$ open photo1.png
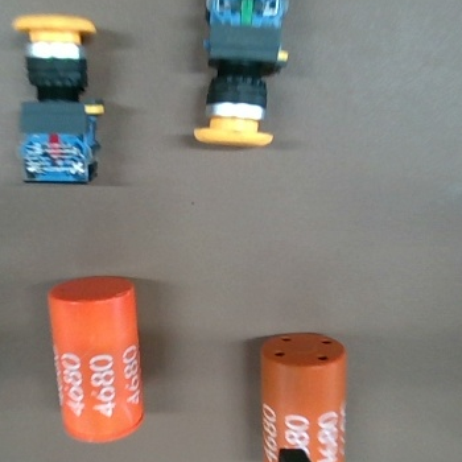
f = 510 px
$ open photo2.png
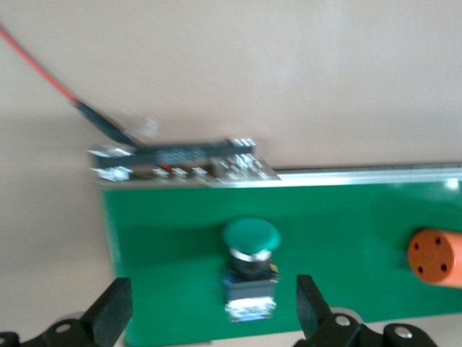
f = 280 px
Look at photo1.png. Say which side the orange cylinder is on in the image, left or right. left
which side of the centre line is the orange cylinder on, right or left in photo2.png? right
